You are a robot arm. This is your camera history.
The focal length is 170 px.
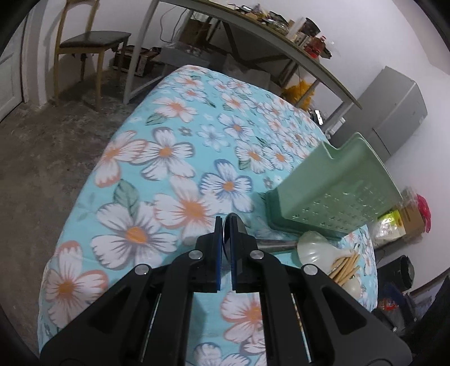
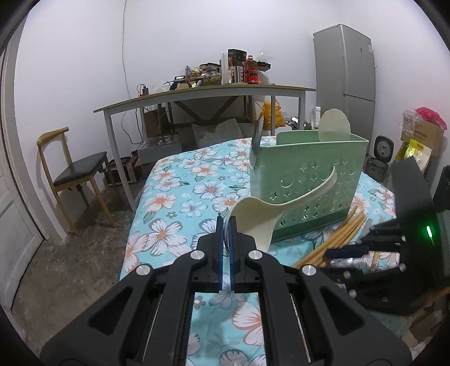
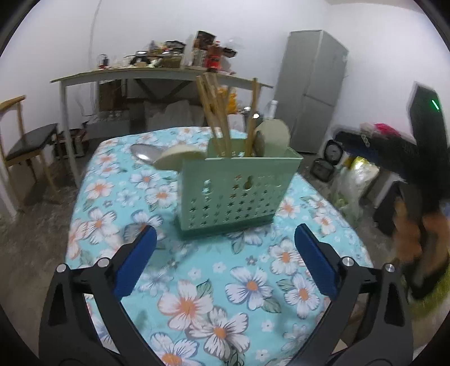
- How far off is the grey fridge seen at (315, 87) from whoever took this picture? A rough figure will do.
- around 1610 mm
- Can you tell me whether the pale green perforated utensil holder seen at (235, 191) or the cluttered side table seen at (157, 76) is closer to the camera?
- the pale green perforated utensil holder
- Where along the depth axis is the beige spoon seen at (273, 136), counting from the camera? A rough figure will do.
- around 265 mm
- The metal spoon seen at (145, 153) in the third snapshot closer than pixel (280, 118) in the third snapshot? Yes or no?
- yes
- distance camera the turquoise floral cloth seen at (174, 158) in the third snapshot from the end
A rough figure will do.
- around 182 mm
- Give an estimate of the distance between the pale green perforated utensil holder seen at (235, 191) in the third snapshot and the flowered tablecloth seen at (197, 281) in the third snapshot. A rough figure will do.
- around 135 mm
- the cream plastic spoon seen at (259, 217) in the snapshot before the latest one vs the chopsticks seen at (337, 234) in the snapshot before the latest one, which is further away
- the chopsticks
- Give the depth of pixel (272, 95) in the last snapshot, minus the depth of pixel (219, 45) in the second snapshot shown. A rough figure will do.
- 542 mm
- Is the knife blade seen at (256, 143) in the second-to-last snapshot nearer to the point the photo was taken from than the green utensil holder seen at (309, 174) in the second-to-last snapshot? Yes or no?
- yes
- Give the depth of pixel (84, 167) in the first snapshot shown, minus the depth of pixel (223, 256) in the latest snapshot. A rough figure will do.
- 328 mm
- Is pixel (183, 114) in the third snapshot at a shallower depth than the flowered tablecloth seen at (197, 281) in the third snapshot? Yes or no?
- no
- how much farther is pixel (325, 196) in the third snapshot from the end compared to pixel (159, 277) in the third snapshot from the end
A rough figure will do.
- around 93 mm
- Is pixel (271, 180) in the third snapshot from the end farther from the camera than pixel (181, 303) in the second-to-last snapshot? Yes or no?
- yes
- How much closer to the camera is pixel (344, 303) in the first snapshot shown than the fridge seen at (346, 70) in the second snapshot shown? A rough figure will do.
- 1219 mm
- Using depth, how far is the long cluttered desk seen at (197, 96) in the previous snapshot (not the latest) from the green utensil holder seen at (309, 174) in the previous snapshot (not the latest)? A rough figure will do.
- around 761 mm
